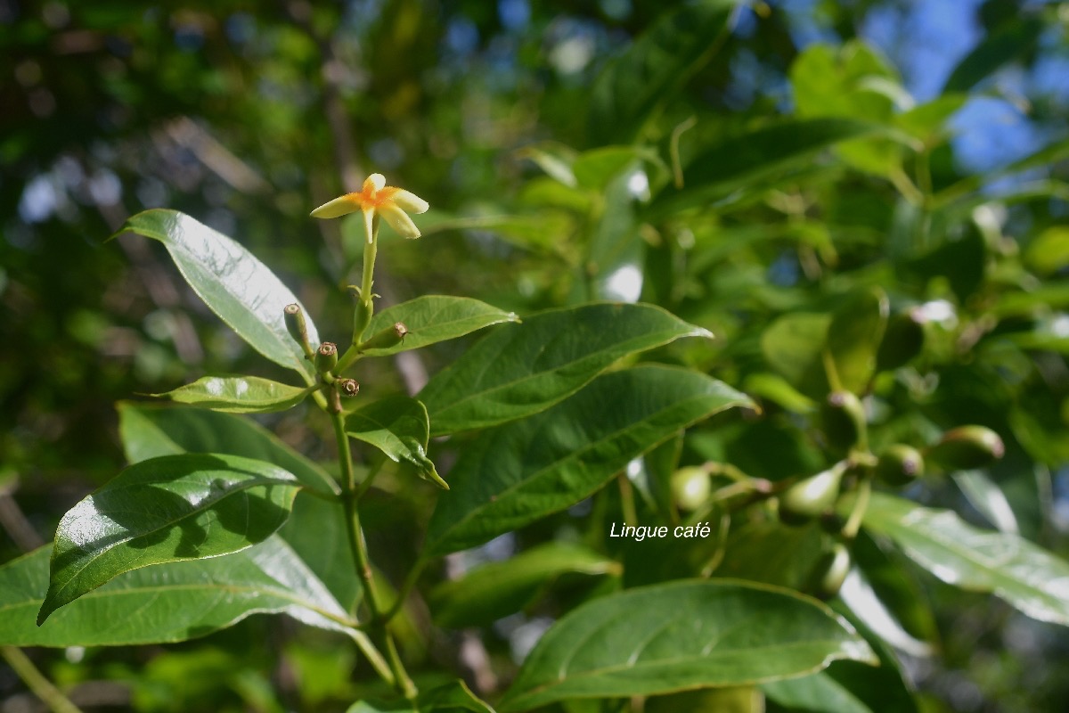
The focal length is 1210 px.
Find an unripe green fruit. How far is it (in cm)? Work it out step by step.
Pixel: (966, 448)
Edge pixels: (925, 454), (1001, 443)
Apparent span = sqrt((1001 - 925)^2 + (454 - 443)^2) = 77 px
Actual span ≈ 1.8 cm
Distance from the camera = focal length * actual span / apparent span = 1210 * 1.8 / 77 = 28.3 cm
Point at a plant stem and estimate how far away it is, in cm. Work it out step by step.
Pixel: (364, 561)
Edge pixels: (330, 413), (405, 696)
Apparent span = sqrt((405 - 330)^2 + (696 - 413)^2) = 293 px
Actual span ≈ 5.6 cm
Distance from the camera = focal length * actual span / apparent span = 1210 * 5.6 / 293 = 23.1 cm
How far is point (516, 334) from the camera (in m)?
0.23
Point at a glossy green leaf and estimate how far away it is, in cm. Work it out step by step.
Pixel: (567, 452)
Edge pixels: (428, 526), (711, 379)
Apparent span = sqrt((711 - 428)^2 + (526 - 379)^2) = 319 px
Actual span ≈ 6.4 cm
Distance from the camera = focal length * actual span / apparent span = 1210 * 6.4 / 319 = 24.3 cm
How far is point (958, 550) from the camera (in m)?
0.28
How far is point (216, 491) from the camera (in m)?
0.20
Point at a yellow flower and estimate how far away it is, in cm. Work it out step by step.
Pixel: (378, 205)
Edge pixels: (312, 210), (429, 207)
Apparent span = sqrt((429 - 312)^2 + (210 - 207)^2) = 117 px
Actual span ≈ 2.1 cm
Distance from the camera = focal length * actual span / apparent span = 1210 * 2.1 / 117 = 21.7 cm
